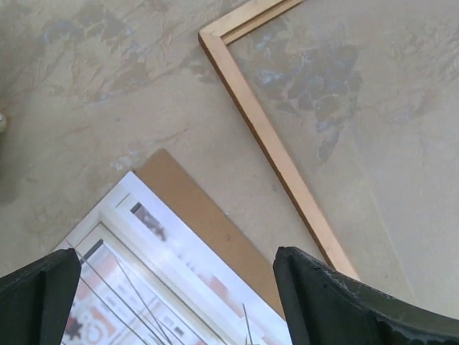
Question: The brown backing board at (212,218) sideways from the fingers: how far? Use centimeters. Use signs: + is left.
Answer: -2.3

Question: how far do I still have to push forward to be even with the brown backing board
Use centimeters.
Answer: 12.8

